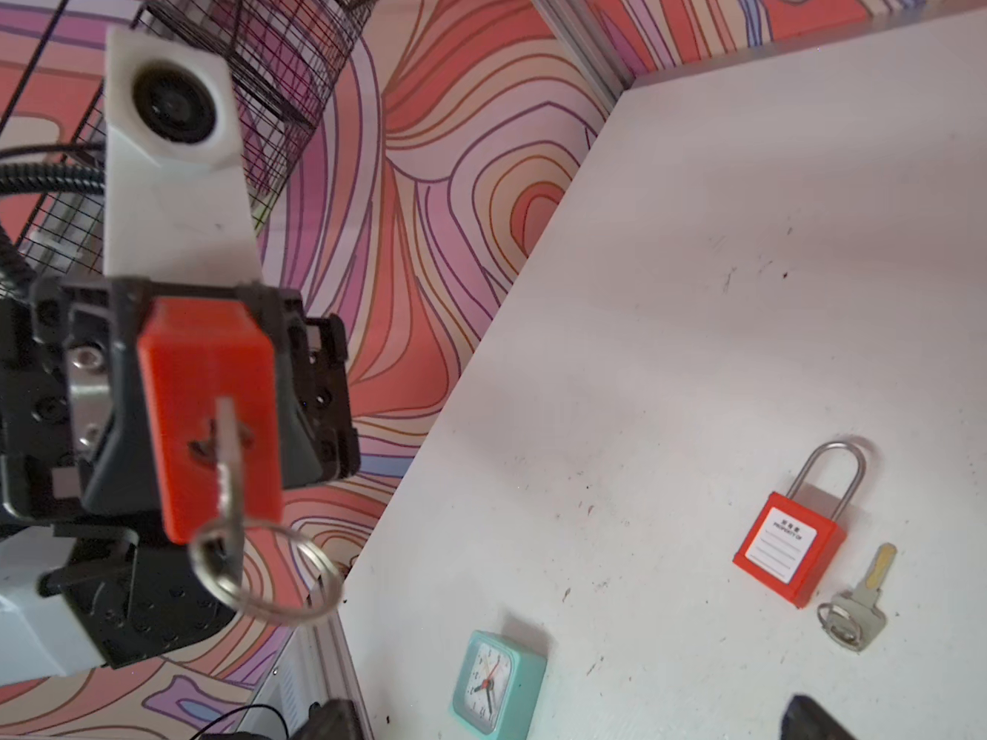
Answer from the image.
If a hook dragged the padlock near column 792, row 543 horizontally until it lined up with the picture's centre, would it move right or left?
Left.
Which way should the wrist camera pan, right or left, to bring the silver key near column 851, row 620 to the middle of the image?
Right.
